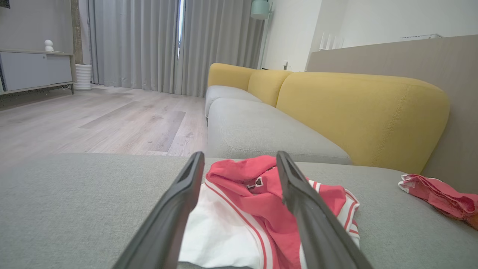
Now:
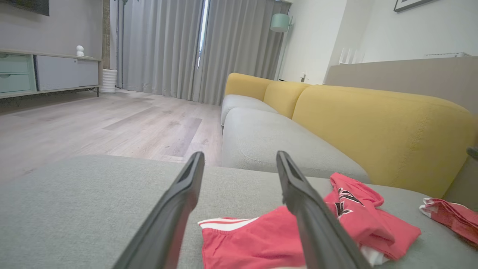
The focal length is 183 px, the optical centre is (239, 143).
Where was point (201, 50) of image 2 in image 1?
[180, 41]
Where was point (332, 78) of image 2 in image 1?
[314, 64]
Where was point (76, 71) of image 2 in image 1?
[46, 68]
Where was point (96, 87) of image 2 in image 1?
[70, 84]
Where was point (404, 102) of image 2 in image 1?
[382, 84]
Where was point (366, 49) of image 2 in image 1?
[346, 34]
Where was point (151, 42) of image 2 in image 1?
[126, 33]
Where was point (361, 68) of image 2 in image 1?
[341, 53]
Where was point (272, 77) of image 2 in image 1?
[255, 66]
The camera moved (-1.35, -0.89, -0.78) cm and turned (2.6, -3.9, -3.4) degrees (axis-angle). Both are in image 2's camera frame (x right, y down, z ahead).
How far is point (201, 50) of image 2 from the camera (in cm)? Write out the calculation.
In image 1: (180, 41)
Lens distortion: small
With the camera's turn undone = (180, 41) rotated by (-2.6, 3.9, 3.4) degrees = (200, 51)
Disparity in x = 200 − 201 = -1 px, too small to triangulate
Depth ≈ 331.4 cm
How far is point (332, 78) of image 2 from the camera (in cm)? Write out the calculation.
In image 1: (314, 64)
Lens distortion: small
With the camera's turn undone = (314, 64) rotated by (-2.6, 3.9, 3.4) degrees = (332, 76)
Disparity in y = 76 − 78 = -2 px, too small to triangulate
Depth ≈ 171.5 cm
